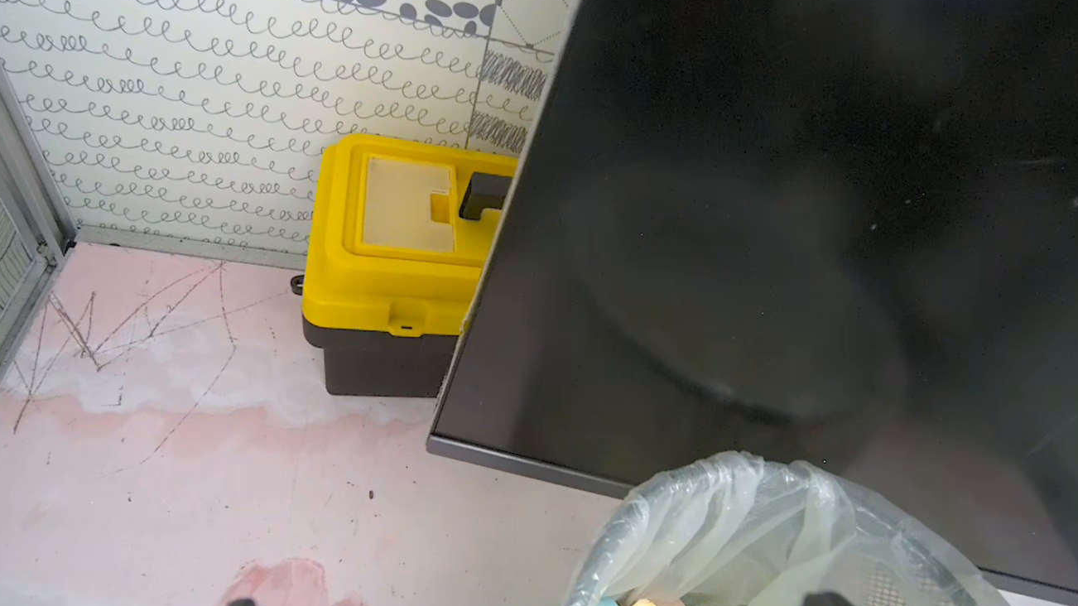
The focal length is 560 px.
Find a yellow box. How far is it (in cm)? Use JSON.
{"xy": [392, 268], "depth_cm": 40.4}
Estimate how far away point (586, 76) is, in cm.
16.8
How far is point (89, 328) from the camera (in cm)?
50.0
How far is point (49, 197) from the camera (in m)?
0.537
